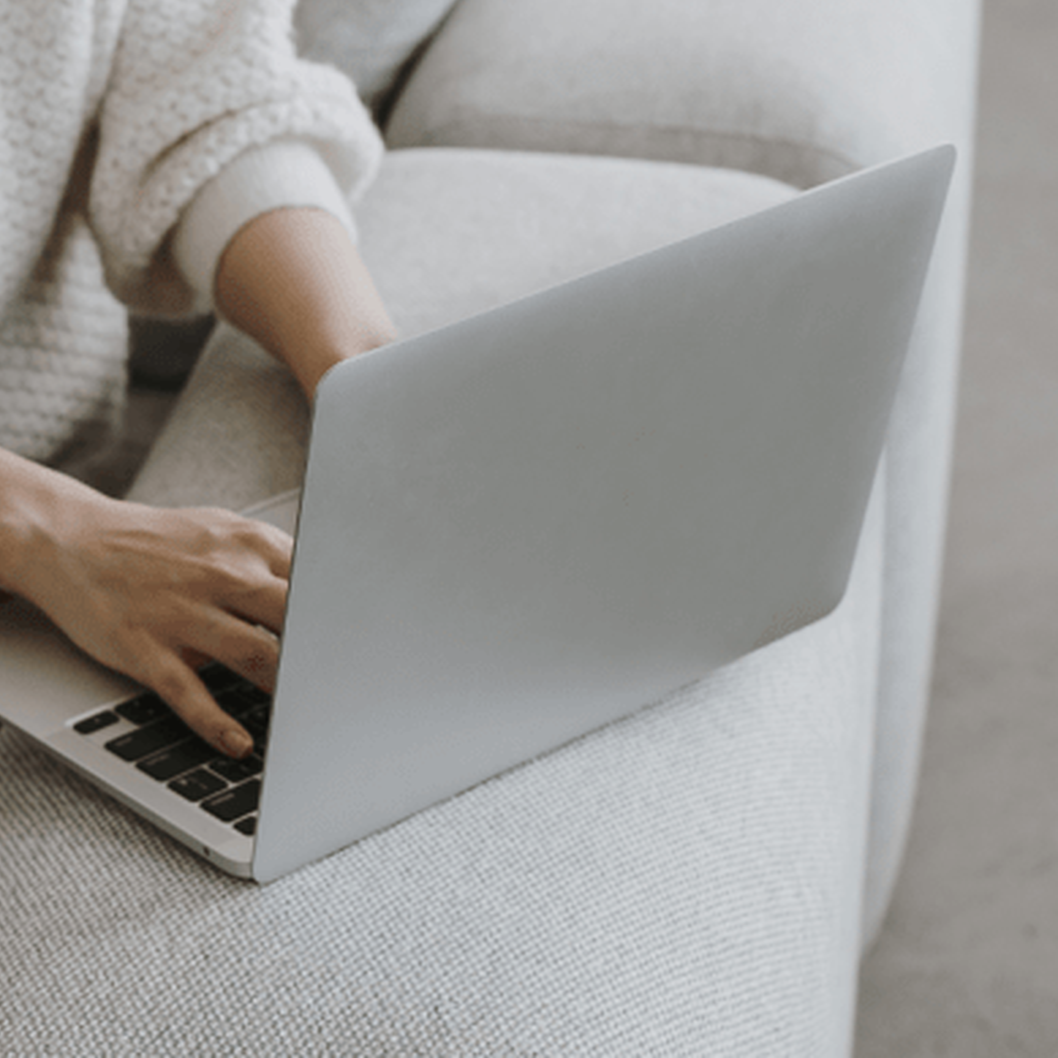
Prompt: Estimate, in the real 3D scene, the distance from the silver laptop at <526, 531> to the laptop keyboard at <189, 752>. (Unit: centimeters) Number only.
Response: 19.3

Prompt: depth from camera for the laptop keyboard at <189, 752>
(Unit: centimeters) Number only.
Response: 120.5

